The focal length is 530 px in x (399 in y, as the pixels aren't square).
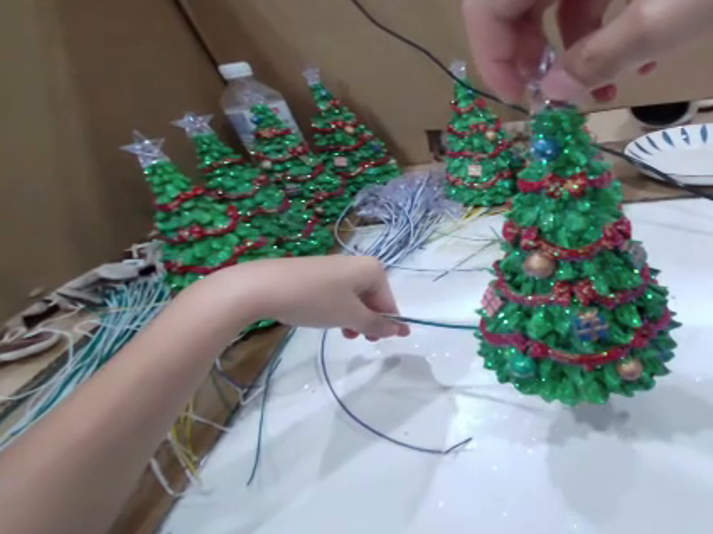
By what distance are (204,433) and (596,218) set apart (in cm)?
31.3

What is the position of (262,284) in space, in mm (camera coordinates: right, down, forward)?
(-42, 10, 286)

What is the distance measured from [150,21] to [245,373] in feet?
1.65

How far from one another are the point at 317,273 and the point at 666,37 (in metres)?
0.23

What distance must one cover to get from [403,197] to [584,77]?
17.40 inches

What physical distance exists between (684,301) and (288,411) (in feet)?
0.94

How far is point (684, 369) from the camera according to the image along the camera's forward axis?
29.4cm

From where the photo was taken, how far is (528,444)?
29.3 centimetres

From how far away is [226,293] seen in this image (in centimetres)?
28.2

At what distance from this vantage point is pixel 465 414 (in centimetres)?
32.9

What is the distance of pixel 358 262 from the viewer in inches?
12.74

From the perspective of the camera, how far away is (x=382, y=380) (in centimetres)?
38.2

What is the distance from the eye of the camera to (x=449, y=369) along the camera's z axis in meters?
0.37

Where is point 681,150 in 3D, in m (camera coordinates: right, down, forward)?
(0.365, -0.175, 0.524)

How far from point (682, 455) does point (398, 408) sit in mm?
171

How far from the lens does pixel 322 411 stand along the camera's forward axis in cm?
37.5

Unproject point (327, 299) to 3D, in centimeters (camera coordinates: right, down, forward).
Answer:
(-1.3, 2.2, 30.7)

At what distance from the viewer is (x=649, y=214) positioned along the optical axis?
45.7cm
